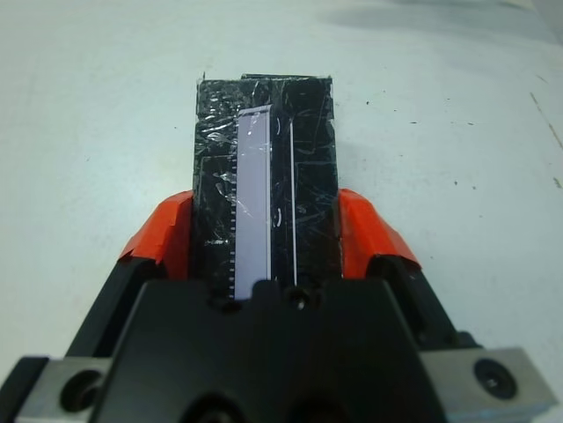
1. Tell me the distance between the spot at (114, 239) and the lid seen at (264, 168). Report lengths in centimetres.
~8.2 cm
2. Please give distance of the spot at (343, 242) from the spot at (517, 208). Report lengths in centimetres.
~10.6 cm
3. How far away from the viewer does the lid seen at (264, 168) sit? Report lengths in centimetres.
~11.1 cm
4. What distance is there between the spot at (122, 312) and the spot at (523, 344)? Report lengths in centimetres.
~15.1 cm
